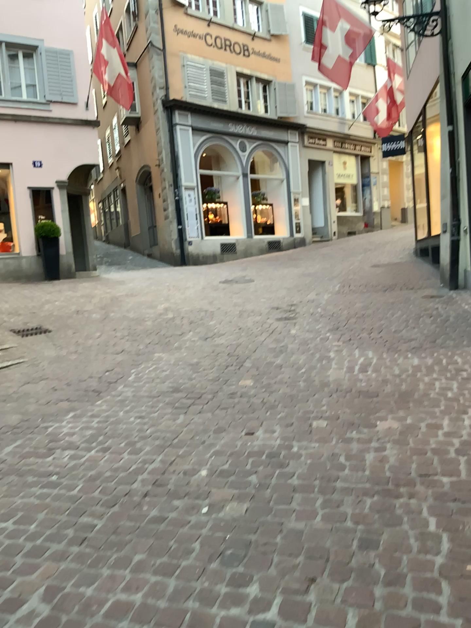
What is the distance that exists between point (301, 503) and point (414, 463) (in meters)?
0.66

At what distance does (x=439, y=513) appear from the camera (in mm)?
2191

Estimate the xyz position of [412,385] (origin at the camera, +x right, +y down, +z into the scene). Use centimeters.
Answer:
(130, 57, 382)

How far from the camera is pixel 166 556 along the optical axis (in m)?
2.10

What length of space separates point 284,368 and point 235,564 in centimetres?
264

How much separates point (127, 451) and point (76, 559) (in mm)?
989

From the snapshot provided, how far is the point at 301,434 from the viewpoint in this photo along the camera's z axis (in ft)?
10.2

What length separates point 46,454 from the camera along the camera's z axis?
3.18 m

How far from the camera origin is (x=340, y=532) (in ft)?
6.95

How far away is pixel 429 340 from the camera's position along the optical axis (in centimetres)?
500

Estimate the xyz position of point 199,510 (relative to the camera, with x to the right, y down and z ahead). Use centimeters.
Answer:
(-16, 94, 241)

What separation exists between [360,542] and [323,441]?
0.96 metres

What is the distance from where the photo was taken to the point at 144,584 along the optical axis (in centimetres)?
195

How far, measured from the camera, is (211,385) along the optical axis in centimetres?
427

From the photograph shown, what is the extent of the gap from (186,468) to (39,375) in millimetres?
2565

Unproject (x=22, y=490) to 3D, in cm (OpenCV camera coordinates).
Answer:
(-112, 97, 276)

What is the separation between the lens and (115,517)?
7.95ft
